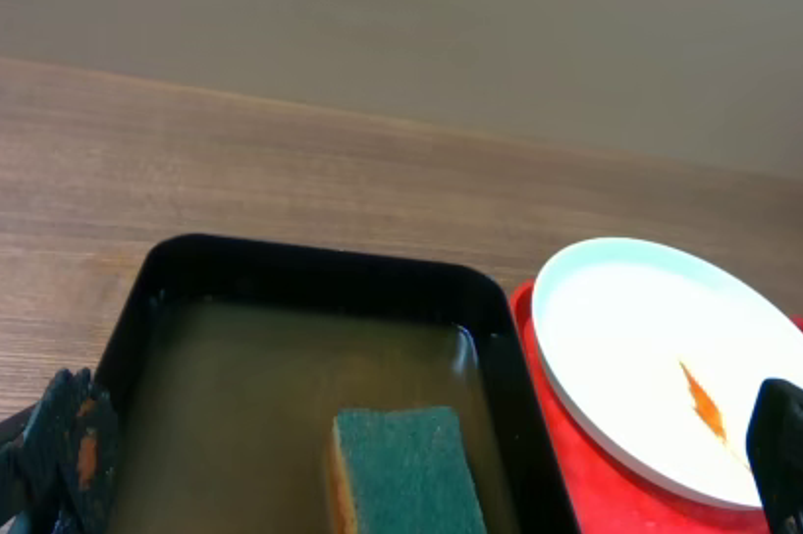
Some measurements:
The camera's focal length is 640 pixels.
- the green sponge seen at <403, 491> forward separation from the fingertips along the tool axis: 9.7 cm
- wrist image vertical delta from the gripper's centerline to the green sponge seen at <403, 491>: 13.8 cm down
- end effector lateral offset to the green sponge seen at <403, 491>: 1.1 cm left
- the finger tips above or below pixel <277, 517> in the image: above
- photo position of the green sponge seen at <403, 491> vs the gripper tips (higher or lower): lower
